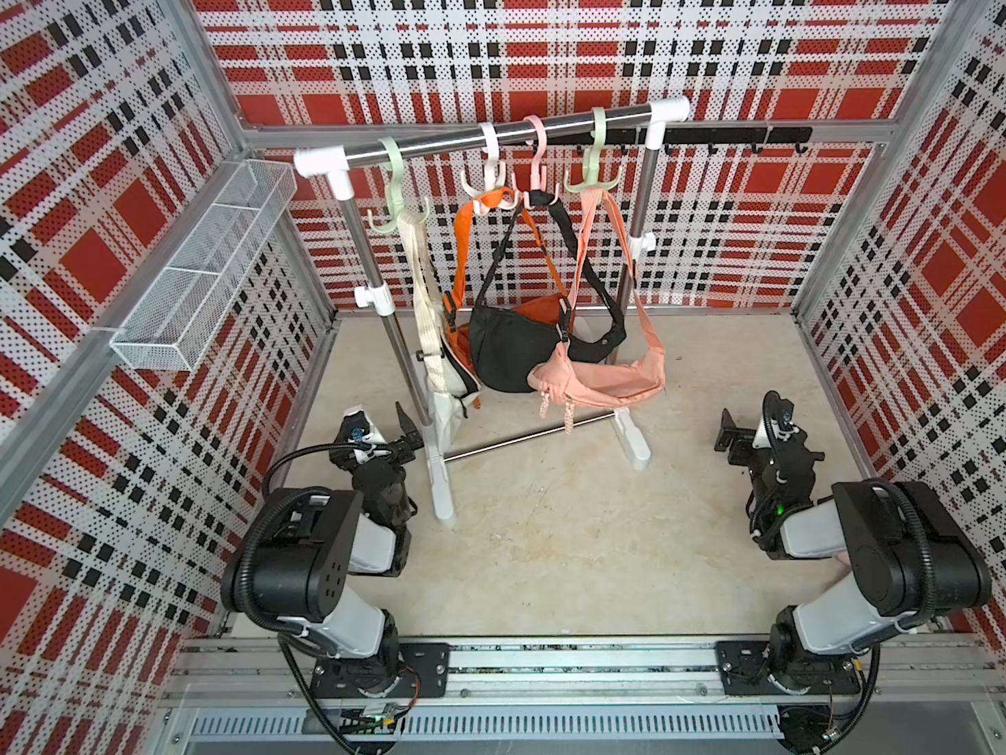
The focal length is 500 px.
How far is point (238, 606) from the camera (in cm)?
45.1
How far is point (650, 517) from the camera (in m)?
0.907
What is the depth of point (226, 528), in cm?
88.8
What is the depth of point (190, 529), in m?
0.795
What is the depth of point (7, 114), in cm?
53.2
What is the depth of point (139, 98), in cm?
70.7
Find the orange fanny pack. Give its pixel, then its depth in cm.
(460, 332), 82.9 cm
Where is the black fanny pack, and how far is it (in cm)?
(506, 348), 83.4 cm
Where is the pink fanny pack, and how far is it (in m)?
(569, 378), 0.801 m
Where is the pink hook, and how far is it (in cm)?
(539, 180), 64.9 cm
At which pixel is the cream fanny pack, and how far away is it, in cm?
(445, 381), 74.1 cm
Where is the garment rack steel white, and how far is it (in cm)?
(375, 298), 70.3 cm
